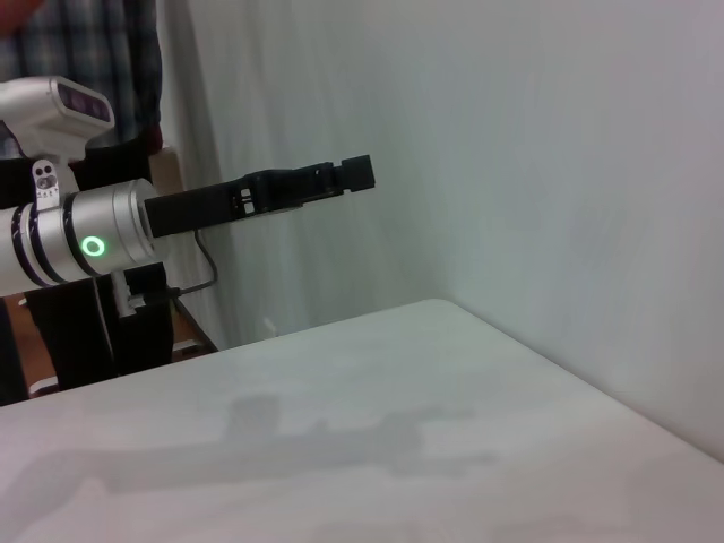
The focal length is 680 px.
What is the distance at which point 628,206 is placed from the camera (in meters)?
0.573

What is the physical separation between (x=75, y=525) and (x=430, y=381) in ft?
1.125

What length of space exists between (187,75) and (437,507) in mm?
1428

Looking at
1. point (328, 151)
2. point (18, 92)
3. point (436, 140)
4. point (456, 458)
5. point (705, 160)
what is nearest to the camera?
point (18, 92)

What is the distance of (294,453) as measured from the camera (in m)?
0.608

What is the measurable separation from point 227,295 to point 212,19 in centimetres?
75.2

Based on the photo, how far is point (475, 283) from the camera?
31.49 inches

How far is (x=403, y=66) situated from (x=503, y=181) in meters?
0.215

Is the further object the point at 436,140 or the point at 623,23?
the point at 436,140

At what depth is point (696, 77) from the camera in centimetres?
49.0

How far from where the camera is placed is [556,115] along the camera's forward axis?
620mm

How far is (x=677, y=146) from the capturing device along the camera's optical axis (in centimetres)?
51.7

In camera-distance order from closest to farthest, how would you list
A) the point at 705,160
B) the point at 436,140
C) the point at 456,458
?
the point at 705,160 < the point at 456,458 < the point at 436,140

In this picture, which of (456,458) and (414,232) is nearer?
(456,458)

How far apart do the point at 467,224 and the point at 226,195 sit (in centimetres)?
44.8

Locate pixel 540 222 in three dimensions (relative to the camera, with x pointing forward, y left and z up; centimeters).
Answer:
(67.4, -16.7, 5.0)

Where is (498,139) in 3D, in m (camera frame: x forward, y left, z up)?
(0.699, -0.131, 0.136)

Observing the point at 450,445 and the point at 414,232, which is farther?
the point at 414,232

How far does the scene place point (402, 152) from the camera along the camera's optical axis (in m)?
0.875

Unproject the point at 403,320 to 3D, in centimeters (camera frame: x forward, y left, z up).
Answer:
(83.1, -4.1, -5.8)

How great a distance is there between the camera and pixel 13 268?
0.396 meters

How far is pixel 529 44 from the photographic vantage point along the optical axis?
0.627m

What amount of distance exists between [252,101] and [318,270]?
0.363 meters
